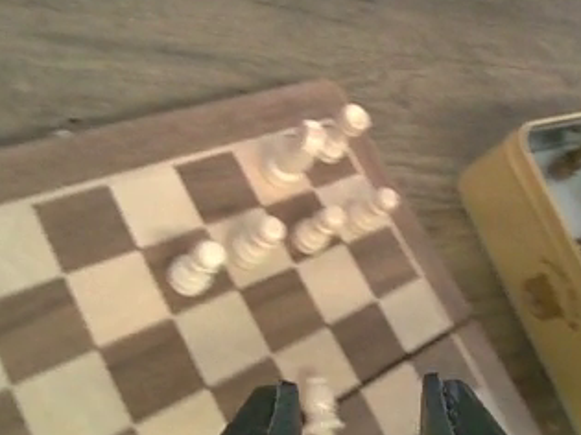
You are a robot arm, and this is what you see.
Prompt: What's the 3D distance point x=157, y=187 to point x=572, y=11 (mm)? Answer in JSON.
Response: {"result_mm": 453}

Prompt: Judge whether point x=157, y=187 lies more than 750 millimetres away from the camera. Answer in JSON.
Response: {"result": false}

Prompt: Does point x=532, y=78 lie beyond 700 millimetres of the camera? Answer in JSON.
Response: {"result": false}

